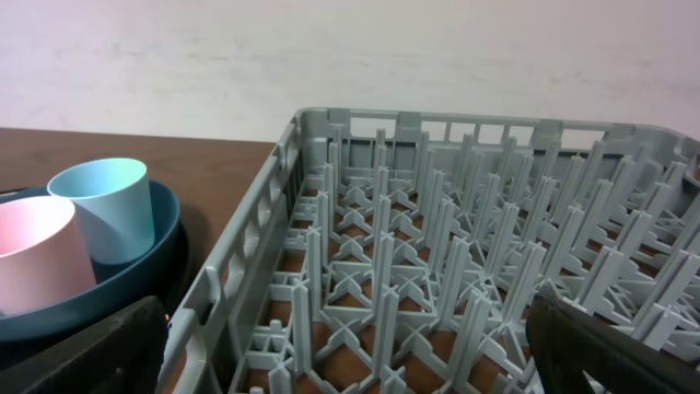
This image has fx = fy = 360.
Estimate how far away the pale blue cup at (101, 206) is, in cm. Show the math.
Real size ~ 9.9 cm
Edge pixels: (94, 161), (111, 263)
Size in pixels = sqrt((111 - 94)**2 + (263 - 161)**2) = 103 px
Distance = focal length * real size / size in pixels = 360 * 9.9 / 103 = 34.6 cm
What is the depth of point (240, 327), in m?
0.243
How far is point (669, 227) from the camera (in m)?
0.398
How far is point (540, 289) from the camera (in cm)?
31.5
